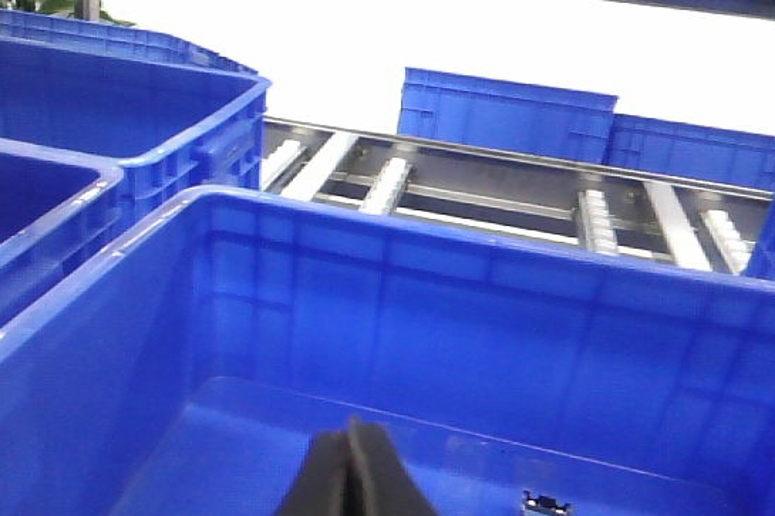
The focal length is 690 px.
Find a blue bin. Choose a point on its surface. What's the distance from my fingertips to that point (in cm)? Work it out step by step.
Where the fingertips would meet: at (349, 479), depth ≈ 11.7 cm
Blue bin: at (484, 113), depth ≈ 109.8 cm
Forward = object depth - fingertip depth = 109.8 - 11.7 = 98.1 cm
Right of the fingertips ≈ 21.7 cm
Down from the fingertips ≈ -31.2 cm
Distance = √(forward² + right² + down²) = √(98.1² + 21.7² + (-31.2)²) = 105.2 cm
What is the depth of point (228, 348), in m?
0.514
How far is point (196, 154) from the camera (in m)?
0.568
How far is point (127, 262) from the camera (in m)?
0.381
